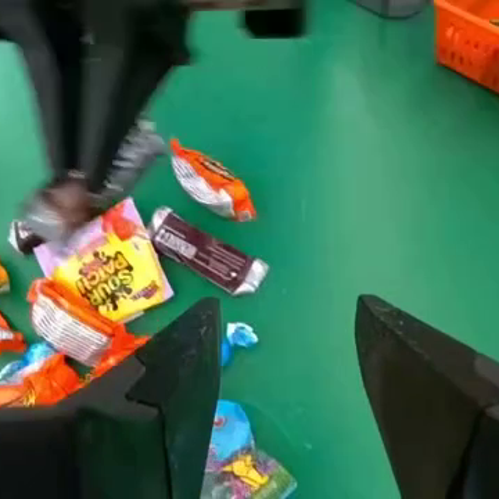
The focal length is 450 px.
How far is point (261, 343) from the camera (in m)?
0.279
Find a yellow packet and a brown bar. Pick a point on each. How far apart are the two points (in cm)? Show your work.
Yellow packet: at (108, 270), depth ≈ 29.8 cm
Brown bar: at (207, 250), depth ≈ 29.8 cm
Gap across the image ≈ 6.6 cm
Depth gap = 29.8 − 29.8 = 0.0 cm
Total distance = √(gap across the image² + depth gap²) = √(6.6² + 0.0²) = 6.6 cm
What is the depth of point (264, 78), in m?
0.362
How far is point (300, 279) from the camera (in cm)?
29.2
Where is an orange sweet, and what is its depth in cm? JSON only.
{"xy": [211, 176], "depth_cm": 30.8}
